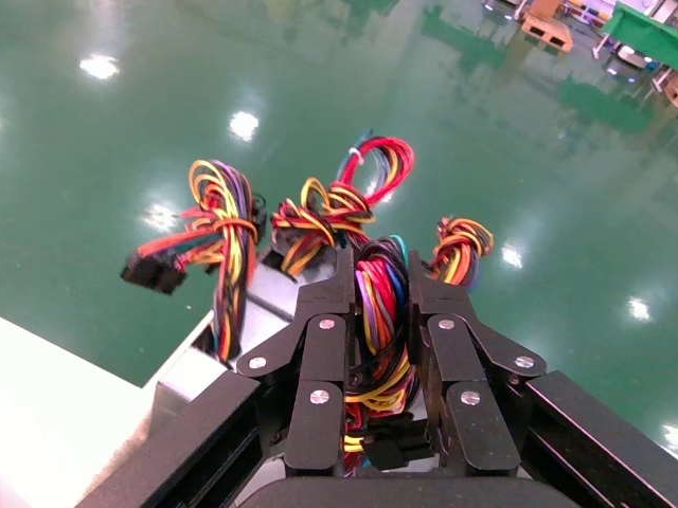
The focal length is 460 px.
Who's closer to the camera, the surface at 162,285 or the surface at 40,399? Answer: surface at 162,285
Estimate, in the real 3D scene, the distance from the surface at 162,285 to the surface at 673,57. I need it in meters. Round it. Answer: 3.35
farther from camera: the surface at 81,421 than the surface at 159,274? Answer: Yep.
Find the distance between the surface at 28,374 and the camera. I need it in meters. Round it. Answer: 0.50
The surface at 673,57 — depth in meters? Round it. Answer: 2.65
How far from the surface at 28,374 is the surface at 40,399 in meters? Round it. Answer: 0.03
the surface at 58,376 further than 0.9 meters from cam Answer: Nope.
